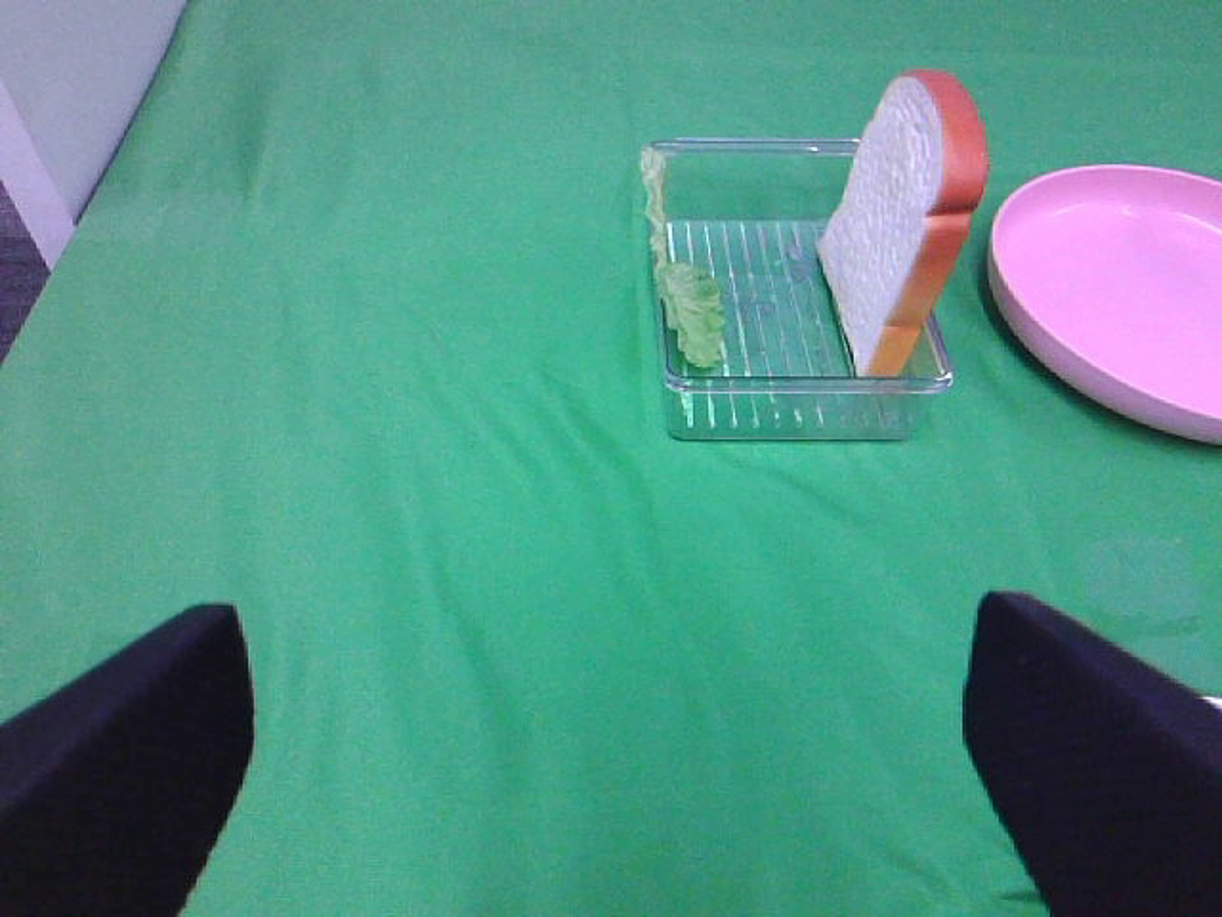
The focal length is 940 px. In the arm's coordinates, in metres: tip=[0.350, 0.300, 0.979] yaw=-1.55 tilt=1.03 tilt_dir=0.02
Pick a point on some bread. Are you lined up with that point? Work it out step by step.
Bread: at (898, 228)
Where the gripper would land if lowered straight down: below the picture
Error right in the picture: about 0.142 m
Error up in the picture: about 0.294 m
Picture right, in the arm's axes = (cos(yaw), sin(yaw)) = (cos(-1.55), sin(-1.55)) = (0.021, -1.000)
Picture up, in the arm's axes = (-sin(yaw), cos(yaw)) = (1.000, 0.021)
Move = error right * picture right + error up * picture up = 0.142 * (0.021, -1.000) + 0.294 * (1.000, 0.021) = (0.297, -0.136) m
Goal = tip + move = (0.350, 0.300) + (0.297, -0.136) = (0.647, 0.164) m
Distance to move = sqrt(0.297^2 + (-0.136)^2) = 0.327 m
Lined up (within 0.02 m)? 0.327 >= 0.02, so no
